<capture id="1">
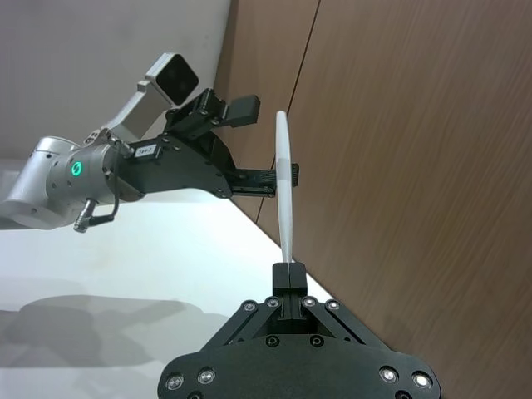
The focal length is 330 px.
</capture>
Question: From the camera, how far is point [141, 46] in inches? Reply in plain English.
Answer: The camera is 31.0 inches from point [141, 46].

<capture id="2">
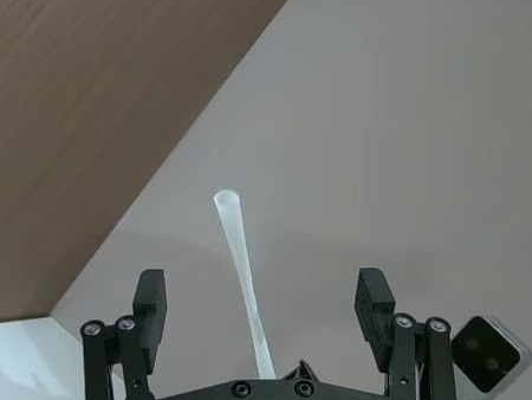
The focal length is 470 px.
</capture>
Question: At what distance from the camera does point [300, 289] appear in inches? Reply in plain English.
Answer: Roughly 28.4 inches from the viewpoint.

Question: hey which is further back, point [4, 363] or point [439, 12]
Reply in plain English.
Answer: Point [439, 12] is further.

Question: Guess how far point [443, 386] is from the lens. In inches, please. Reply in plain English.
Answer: The camera is 5.5 inches from point [443, 386].

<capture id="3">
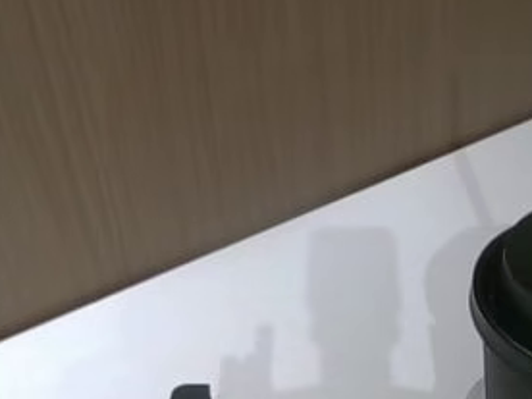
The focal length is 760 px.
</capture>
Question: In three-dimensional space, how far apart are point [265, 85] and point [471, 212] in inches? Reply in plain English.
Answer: Around 5.6 inches, point to point.

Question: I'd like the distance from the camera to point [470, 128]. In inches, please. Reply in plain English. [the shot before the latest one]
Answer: About 26.7 inches.

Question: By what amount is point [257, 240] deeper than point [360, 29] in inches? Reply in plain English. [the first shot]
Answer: 7.1 inches, approximately.

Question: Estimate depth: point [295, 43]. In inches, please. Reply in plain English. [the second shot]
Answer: Depth: 29.3 inches.

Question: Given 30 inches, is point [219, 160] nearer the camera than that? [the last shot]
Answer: Yes.

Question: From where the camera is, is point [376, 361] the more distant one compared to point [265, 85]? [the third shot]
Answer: No.

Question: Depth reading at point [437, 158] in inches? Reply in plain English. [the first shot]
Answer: Point [437, 158] sits about 17.5 inches away.

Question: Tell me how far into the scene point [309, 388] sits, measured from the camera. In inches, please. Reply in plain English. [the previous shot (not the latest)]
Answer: Roughly 4.9 inches from the viewpoint.

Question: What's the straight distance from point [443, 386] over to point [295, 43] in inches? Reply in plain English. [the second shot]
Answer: I'd say 26.7 inches.

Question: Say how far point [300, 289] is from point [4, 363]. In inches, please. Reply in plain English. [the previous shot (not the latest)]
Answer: The distance is about 16.6 inches.

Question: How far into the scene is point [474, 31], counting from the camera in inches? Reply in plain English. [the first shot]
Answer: Its depth is about 15.8 inches.

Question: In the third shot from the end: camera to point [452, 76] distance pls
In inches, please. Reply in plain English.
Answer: It's 16.7 inches away.

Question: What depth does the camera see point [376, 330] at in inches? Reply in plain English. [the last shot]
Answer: Roughly 14.3 inches from the viewpoint.

